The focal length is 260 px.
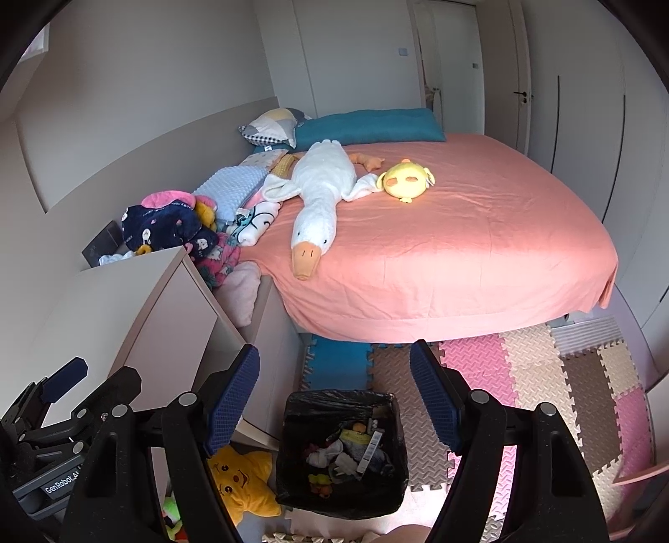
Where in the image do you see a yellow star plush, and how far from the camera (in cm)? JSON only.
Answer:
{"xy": [243, 480], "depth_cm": 61.2}

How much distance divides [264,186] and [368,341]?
75.3 centimetres

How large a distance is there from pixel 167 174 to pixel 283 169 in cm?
66.7

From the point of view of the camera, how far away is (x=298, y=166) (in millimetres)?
1005

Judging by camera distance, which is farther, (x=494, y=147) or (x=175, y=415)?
(x=494, y=147)

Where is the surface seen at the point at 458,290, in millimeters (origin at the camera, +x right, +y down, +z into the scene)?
(401, 28, 761)

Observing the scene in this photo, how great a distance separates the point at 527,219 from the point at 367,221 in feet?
2.028

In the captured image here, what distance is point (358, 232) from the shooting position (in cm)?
81.2

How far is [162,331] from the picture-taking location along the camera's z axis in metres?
0.330

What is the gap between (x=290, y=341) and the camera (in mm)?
914

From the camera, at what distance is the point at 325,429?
0.748 m

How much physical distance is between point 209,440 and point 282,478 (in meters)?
0.669

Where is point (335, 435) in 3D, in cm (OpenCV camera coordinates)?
(0.2, 51.1, 73.9)

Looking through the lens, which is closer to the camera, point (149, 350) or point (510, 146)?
point (149, 350)

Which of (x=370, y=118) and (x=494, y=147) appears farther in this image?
(x=370, y=118)

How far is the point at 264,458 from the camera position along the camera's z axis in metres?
0.736

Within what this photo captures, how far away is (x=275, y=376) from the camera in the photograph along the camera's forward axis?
29.41 inches

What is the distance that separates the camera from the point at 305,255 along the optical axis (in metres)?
0.721
